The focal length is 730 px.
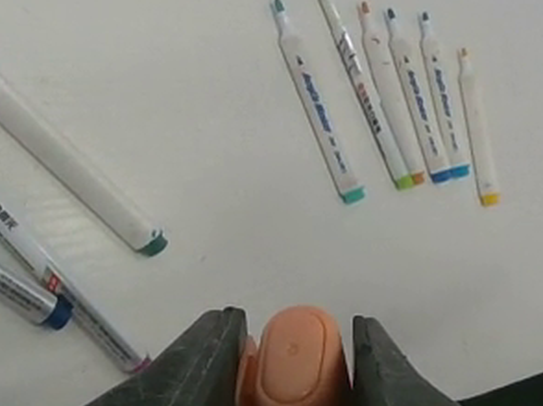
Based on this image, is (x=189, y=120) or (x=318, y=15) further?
(x=318, y=15)

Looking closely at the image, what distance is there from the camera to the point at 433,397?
0.311 feet

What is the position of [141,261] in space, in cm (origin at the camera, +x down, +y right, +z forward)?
(2.4, -5.2, 29.3)

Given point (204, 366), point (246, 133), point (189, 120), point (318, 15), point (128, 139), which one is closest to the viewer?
point (204, 366)

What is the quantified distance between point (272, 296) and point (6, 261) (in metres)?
0.126

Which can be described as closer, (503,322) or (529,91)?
(503,322)

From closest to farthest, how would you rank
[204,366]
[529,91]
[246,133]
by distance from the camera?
1. [204,366]
2. [246,133]
3. [529,91]

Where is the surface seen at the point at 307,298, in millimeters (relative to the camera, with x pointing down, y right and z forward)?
(47, 18, 353)

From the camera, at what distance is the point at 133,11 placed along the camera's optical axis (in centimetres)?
31.7

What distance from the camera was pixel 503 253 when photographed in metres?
0.492

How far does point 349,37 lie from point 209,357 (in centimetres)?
32.4

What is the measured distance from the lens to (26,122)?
26.8cm

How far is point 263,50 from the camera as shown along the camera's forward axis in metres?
0.368

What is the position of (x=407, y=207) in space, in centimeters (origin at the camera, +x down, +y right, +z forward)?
(0.3, 8.1, 42.6)

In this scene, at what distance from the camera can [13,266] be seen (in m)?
0.255

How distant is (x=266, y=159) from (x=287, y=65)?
5.6cm

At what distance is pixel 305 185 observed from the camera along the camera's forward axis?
0.369 m

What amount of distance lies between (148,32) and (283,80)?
81mm

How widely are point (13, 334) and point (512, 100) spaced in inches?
16.70

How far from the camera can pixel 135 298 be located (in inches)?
11.30

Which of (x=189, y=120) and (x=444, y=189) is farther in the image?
(x=444, y=189)

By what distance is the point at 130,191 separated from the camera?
297 millimetres

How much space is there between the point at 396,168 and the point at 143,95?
6.55 inches
